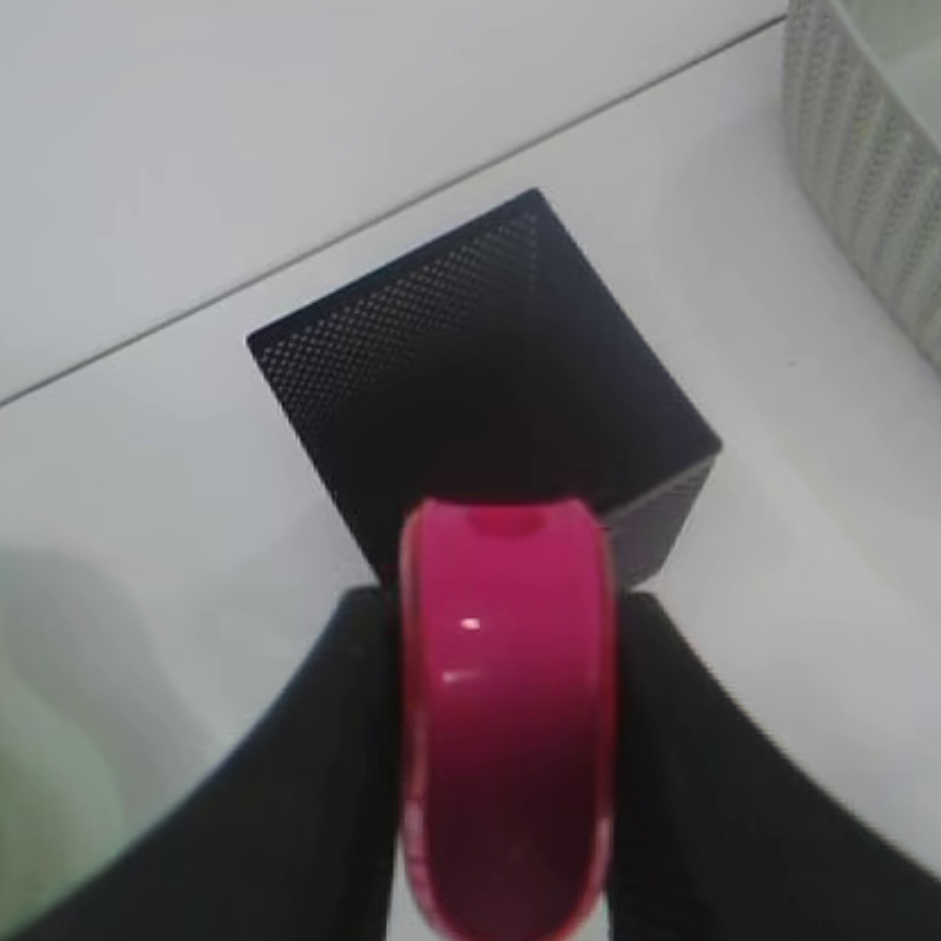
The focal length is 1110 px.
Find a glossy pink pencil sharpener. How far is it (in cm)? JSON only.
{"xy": [508, 748], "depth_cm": 9.8}
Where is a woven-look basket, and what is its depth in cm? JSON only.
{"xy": [935, 214], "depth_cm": 27.5}
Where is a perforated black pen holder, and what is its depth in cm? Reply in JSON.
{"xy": [494, 376], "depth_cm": 23.1}
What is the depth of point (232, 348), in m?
0.348
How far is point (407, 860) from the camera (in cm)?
10.4
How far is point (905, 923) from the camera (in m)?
0.064
